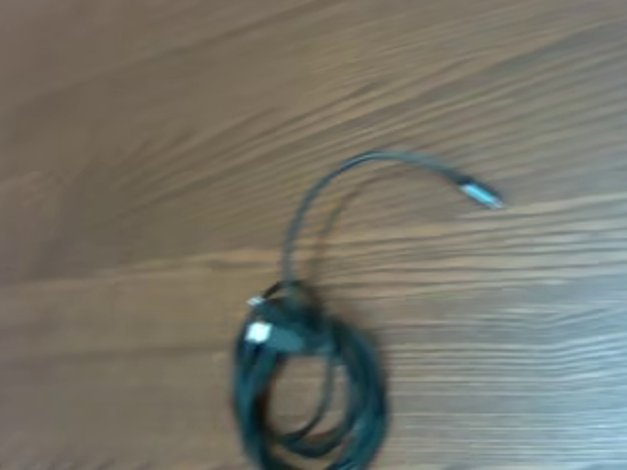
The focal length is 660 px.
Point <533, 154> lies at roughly 425 mm from the camera.
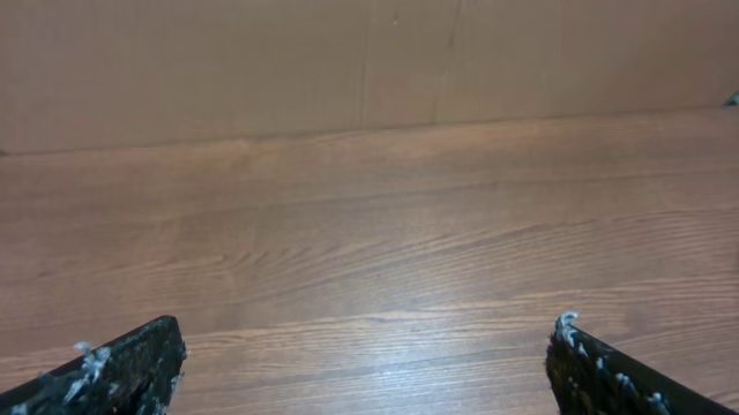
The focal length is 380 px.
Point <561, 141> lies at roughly 760 mm from the camera.
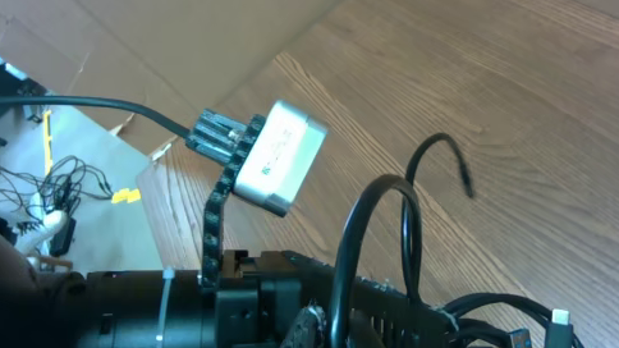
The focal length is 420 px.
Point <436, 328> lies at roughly 180 mm from the camera.
